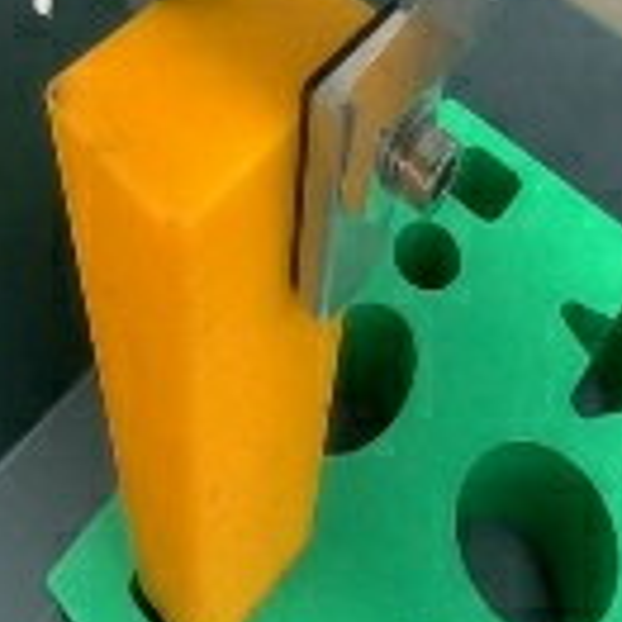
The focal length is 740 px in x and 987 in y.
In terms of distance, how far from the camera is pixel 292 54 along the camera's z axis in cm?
12.4

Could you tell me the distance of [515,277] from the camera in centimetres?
29.8

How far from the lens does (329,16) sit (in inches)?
5.07

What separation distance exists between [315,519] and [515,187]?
147mm

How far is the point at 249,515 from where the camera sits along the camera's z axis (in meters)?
0.194

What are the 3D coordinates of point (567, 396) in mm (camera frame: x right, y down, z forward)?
(91, 23, 276)

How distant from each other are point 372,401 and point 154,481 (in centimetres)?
15.7

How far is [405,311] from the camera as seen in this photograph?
0.941 ft

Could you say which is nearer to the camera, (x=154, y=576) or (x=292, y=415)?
(x=292, y=415)

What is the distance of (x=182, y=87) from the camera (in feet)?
0.399

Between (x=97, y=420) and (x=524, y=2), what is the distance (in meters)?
0.255

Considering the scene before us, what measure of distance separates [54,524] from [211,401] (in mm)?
172

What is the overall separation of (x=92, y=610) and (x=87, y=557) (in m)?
0.013

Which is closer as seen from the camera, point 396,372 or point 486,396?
point 486,396

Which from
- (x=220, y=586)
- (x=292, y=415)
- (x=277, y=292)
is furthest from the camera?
(x=220, y=586)

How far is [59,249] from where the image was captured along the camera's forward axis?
29.2 centimetres

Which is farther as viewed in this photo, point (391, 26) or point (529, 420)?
point (529, 420)

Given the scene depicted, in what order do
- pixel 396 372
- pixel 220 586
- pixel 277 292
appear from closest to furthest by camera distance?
pixel 277 292 → pixel 220 586 → pixel 396 372

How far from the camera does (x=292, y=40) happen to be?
12.6 centimetres

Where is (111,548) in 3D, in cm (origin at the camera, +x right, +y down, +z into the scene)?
(-6.5, 5.8, 23.5)

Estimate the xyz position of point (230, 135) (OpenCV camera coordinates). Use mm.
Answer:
(-13, -21, 117)

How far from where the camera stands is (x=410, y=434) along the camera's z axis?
264mm

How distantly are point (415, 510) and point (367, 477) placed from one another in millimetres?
18
